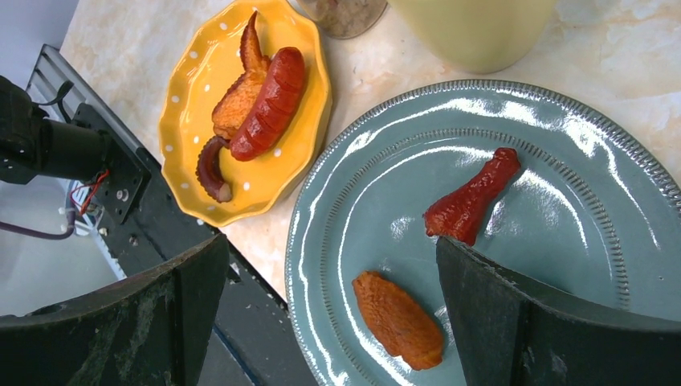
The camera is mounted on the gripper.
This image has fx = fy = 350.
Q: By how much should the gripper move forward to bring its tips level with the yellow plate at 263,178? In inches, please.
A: 4.4 in
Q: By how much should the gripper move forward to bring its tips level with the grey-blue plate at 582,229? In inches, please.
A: 0.7 in
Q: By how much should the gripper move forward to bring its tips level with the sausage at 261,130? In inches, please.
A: 4.9 in
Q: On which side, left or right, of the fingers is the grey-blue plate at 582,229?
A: right
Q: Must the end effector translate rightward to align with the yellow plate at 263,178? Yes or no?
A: no
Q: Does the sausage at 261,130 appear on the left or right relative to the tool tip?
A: left
